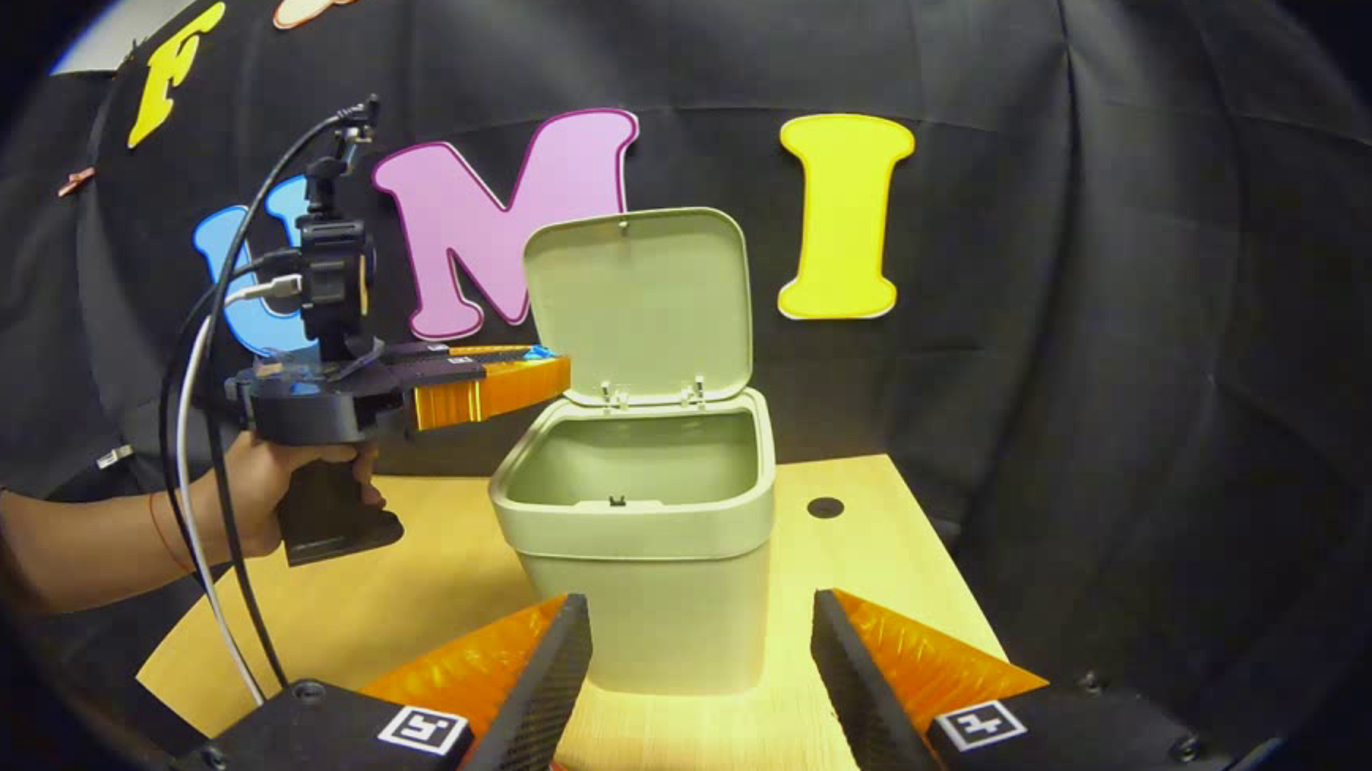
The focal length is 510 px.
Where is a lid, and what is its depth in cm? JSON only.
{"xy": [634, 274], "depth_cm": 40.9}
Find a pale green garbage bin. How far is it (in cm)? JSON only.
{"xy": [634, 476], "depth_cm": 52.8}
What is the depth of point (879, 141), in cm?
49.5
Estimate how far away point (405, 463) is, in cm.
84.3
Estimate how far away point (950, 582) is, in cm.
49.3
